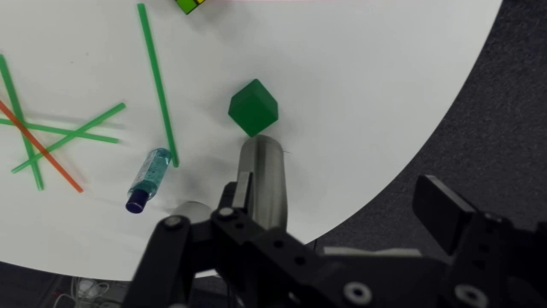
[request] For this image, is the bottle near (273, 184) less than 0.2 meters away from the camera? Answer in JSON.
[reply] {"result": false}
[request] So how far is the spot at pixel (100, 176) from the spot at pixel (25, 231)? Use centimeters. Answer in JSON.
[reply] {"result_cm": 24.8}
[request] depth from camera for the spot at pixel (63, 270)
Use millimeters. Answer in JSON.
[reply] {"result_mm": 721}
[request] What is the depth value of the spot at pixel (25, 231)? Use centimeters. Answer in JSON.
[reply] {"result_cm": 63.9}
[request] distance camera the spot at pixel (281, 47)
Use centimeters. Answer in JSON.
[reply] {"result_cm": 42.6}
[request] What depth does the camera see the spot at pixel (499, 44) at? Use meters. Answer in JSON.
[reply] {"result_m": 1.151}
